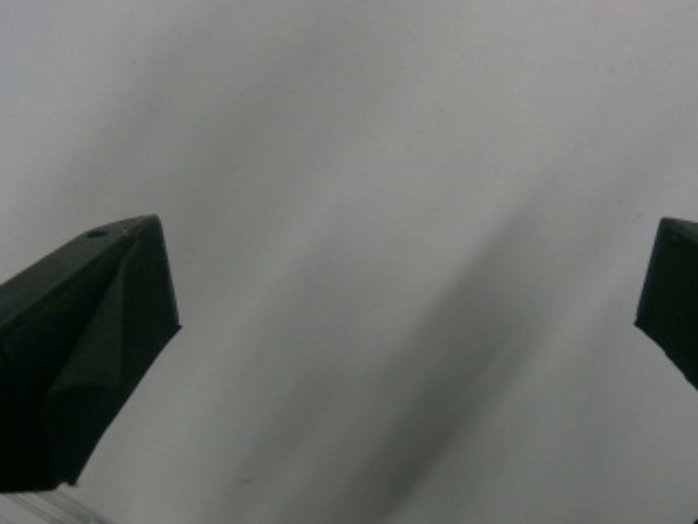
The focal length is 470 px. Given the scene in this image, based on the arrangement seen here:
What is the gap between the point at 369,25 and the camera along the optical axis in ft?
0.41

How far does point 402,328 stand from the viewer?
13.0cm

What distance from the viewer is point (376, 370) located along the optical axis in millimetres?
132

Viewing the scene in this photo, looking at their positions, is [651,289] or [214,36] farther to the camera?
[214,36]

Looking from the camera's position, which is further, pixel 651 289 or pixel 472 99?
pixel 472 99

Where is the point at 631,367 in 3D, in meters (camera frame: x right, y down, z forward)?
(0.079, 0.030, 0.126)

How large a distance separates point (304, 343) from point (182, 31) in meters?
0.09

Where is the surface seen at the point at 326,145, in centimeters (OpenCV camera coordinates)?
(-0.6, -3.1, 12.7)

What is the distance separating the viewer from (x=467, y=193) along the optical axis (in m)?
0.13

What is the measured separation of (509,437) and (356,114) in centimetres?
9.9

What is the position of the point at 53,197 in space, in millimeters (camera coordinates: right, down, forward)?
(-80, -18, 135)

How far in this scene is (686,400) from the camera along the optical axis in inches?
4.93

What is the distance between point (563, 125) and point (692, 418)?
9.0 cm

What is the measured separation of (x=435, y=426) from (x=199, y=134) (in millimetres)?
104

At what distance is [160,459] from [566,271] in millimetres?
127

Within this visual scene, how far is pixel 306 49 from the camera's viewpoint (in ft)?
0.41

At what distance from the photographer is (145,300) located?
0.08 m

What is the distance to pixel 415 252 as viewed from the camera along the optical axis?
128 millimetres

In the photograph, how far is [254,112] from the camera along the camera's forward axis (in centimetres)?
12.8

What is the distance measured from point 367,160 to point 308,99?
0.02m

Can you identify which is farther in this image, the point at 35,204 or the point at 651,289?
the point at 35,204
